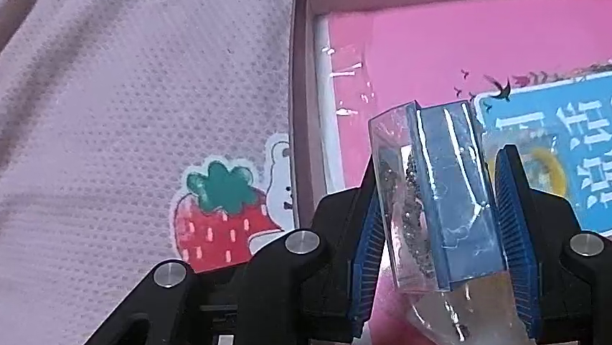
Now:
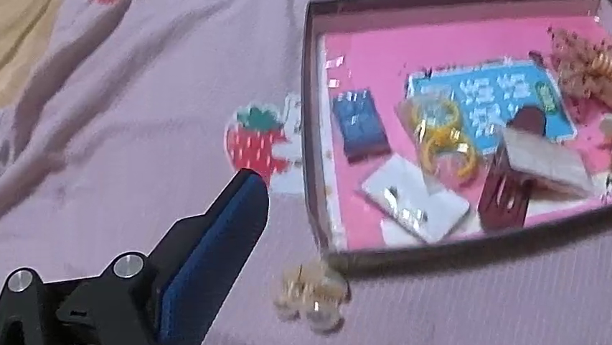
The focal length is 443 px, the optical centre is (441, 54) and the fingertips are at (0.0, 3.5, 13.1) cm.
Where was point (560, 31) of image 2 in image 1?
out of view
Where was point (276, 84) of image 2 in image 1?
[249, 117]
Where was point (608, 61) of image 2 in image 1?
out of view
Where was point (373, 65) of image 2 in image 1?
[410, 72]
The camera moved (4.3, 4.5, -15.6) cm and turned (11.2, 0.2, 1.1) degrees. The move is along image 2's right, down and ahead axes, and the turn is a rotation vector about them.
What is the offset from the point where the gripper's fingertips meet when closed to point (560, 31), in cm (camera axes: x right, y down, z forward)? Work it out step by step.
Same point in image 1: out of view, so can't triangulate
Estimated depth ≈ 37.4 cm
Right of the camera ≈ 10.3 cm
Down from the camera ≈ -2.0 cm
Offset = (right, down, depth) - fingertips = (10.3, -2.0, 37.4) - (0.0, 3.5, 13.1) = (10.3, -5.5, 24.3) cm
Between the fingers? no
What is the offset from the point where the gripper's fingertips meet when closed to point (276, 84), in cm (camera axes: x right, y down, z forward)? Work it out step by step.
Same point in image 1: (249, 117)
Lens distortion: large, but it has little effect on this depth
Without the rotation = (249, 117) rotated by (-11.2, -0.2, -1.1) degrees = (240, 213)
Disparity in y = 213 - 84 = 129 px
Pixels from centre = 213 - 54 = 159 px
Depth = (focal length × move down - pixels from centre × move ahead) / disparity = (443 × 4.5 - 159 × (-15.6)) / 129 = (1993.5 - (-2480.4)) / 129 = 4473.9 / 129 = 34.7 cm
Right of the camera ≈ -13.6 cm
Down from the camera ≈ 2.4 cm
Offset = (right, down, depth) - fingertips = (-13.6, 2.4, 34.7) - (0.0, 3.5, 13.1) = (-13.6, -1.1, 21.6) cm
Between the fingers? no
